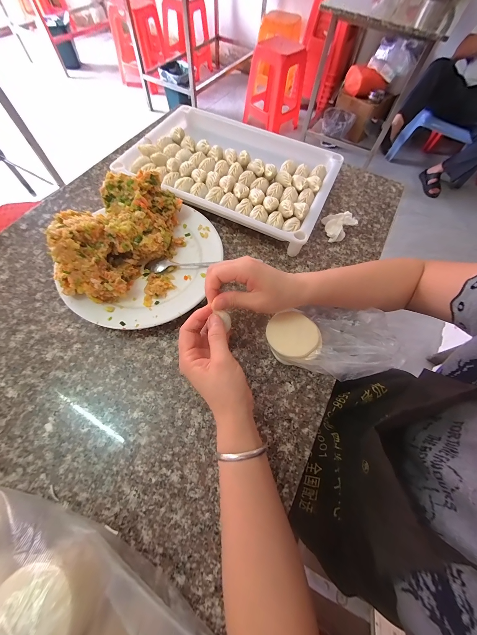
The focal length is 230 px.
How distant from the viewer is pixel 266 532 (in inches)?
7.79

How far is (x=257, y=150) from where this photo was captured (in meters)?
0.518

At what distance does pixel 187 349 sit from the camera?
0.252 meters

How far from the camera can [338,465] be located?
1.270 ft

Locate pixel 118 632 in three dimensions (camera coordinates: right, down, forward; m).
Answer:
(-0.093, 0.244, 0.178)

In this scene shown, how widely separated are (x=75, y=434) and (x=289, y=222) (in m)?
0.424

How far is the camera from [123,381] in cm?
30.5

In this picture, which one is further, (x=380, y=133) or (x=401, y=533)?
(x=380, y=133)

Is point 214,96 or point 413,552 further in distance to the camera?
point 214,96

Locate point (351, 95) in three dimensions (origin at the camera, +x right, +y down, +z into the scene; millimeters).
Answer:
(841, -1655, 1731)

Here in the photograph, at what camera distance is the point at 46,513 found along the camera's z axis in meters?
0.215

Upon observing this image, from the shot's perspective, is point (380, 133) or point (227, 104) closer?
point (380, 133)

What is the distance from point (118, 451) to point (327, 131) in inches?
89.52

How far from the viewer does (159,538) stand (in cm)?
24.2

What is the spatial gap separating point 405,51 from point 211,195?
7.378ft

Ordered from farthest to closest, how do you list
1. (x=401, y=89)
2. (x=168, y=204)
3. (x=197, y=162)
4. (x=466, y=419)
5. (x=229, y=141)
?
1. (x=401, y=89)
2. (x=229, y=141)
3. (x=197, y=162)
4. (x=168, y=204)
5. (x=466, y=419)

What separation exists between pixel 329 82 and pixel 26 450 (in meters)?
2.676

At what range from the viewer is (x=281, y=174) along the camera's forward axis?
0.435m

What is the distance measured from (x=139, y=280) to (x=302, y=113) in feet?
8.156

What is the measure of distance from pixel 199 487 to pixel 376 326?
12.21 inches

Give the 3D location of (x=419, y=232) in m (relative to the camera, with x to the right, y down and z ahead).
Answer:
(1.198, -0.561, 1.536)

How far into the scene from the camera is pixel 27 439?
0.272 metres

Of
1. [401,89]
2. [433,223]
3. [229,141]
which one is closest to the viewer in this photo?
[229,141]
